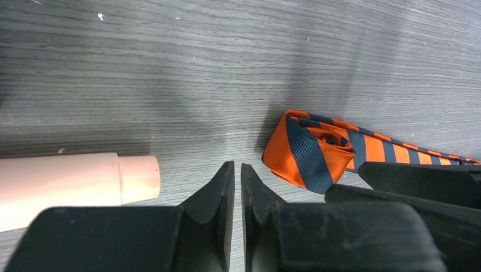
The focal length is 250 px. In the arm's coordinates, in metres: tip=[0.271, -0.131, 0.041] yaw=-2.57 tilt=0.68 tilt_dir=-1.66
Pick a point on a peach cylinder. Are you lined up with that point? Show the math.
Peach cylinder: at (102, 178)
Where the gripper would land if lowered straight down: (217, 149)
Gap right in the picture ≈ -0.071 m
Gap up in the picture ≈ 0.009 m (as if seen from straight overhead; perspective puts the point's pixel below the landing spot)
Picture right, in the arm's axes = (cos(yaw), sin(yaw)) = (cos(-2.57), sin(-2.57)) = (-0.841, -0.541)
Picture up, in the arm's axes = (-sin(yaw), cos(yaw)) = (0.541, -0.841)
Move = gap right * picture right + gap up * picture up = -0.071 * (-0.841, -0.541) + 0.009 * (0.541, -0.841) = (0.065, 0.031) m
Goal = tip + move = (0.271, -0.131) + (0.065, 0.031) = (0.336, -0.100) m
Distance to move = sqrt(0.065^2 + 0.031^2) = 0.072 m
Lined up (within 0.02 m)? 0.072 >= 0.02, so no
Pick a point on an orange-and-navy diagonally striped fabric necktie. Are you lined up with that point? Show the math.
Orange-and-navy diagonally striped fabric necktie: at (319, 147)
Where the gripper would land if lowered straight down: (217, 149)
Gap right in the picture ≈ 0.056 m
Gap up in the picture ≈ 0.006 m
Picture right, in the arm's axes = (cos(yaw), sin(yaw)) = (cos(-2.57), sin(-2.57)) = (-0.841, -0.541)
Picture up, in the arm's axes = (-sin(yaw), cos(yaw)) = (0.541, -0.841)
Move = gap right * picture right + gap up * picture up = 0.056 * (-0.841, -0.541) + 0.006 * (0.541, -0.841) = (-0.044, -0.035) m
Goal = tip + move = (0.271, -0.131) + (-0.044, -0.035) = (0.227, -0.166) m
Distance to move = sqrt((-0.044)^2 + (-0.035)^2) = 0.056 m
Lined up (within 0.02 m)? 0.056 >= 0.02, so no
